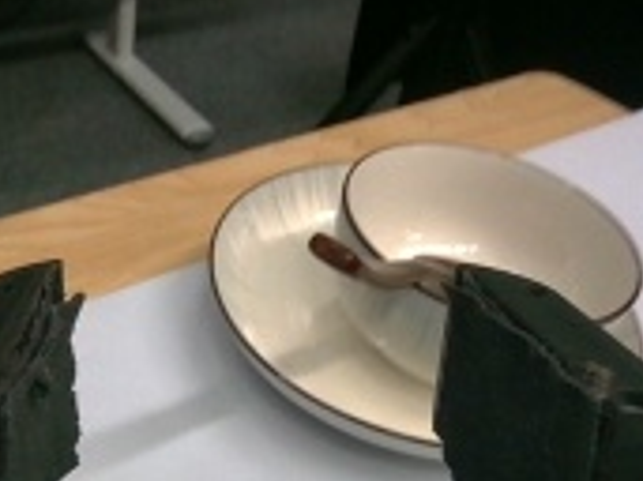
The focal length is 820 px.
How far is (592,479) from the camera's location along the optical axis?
0.08 meters

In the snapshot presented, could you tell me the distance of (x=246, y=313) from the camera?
336 mm

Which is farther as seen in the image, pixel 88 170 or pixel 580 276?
pixel 88 170

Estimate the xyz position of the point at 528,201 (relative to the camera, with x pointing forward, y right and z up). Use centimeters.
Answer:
(36.4, 8.4, 1.6)

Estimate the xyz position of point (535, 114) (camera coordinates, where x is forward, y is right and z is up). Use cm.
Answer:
(62.5, 14.8, 8.8)

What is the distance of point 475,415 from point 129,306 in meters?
0.27

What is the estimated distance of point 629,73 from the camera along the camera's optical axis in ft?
3.97

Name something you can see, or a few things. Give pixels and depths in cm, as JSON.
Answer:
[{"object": "cup", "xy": [494, 219], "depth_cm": 36.6}]

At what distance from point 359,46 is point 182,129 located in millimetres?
382

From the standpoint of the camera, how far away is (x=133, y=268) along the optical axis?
1.319ft

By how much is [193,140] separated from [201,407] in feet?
4.55

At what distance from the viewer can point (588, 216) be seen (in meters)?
0.35

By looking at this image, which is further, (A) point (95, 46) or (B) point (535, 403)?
(A) point (95, 46)

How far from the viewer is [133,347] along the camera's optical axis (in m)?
0.33

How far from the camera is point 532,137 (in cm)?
59.5

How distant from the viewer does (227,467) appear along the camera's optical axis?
294 mm

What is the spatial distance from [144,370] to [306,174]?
0.13m

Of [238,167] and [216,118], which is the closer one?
[238,167]
